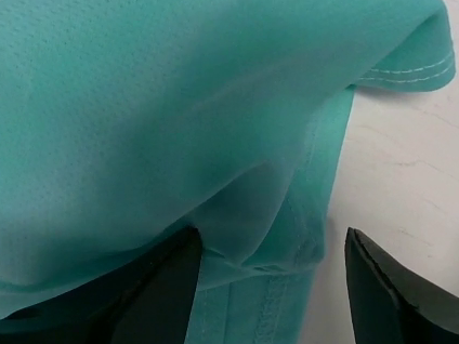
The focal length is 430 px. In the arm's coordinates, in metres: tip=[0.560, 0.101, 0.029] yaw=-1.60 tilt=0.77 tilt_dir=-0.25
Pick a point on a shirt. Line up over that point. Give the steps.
Shirt: pixel (160, 88)
Spot straight below the gripper: (271, 238)
Offset right in the picture ~ -0.032 m
Offset up in the picture ~ 0.046 m
Picture right, in the arm's axes = (cos(yaw), sin(yaw)) = (cos(-1.60), sin(-1.60)) = (-0.029, -1.000)
Picture up, in the arm's axes = (-sin(yaw), cos(yaw)) = (1.000, -0.029)
Move = offset right * picture right + offset up * picture up = -0.032 * (-0.029, -1.000) + 0.046 * (1.000, -0.029) = (0.047, 0.031) m
Goal = tip + move = (0.560, 0.101) + (0.047, 0.031) = (0.607, 0.132) m
Length of the move = sqrt(0.047**2 + 0.031**2) = 0.056 m
Lined up to begin with (within 0.02 m)? 0.056 >= 0.02, so no
